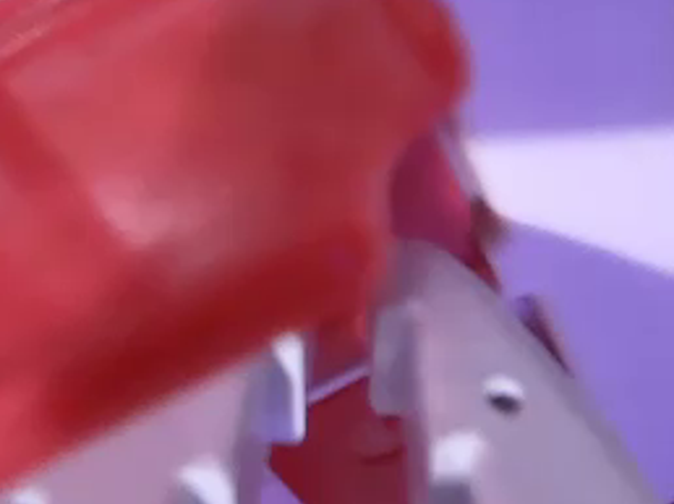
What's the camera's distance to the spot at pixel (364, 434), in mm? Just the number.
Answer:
86
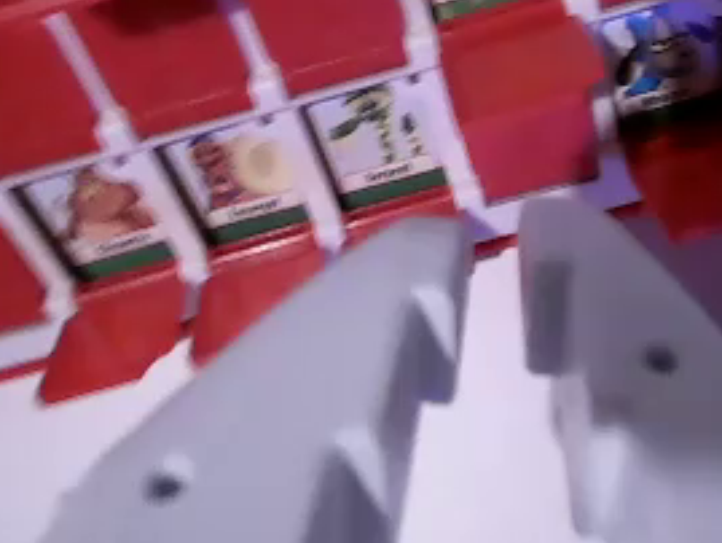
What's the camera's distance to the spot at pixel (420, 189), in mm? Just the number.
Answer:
204
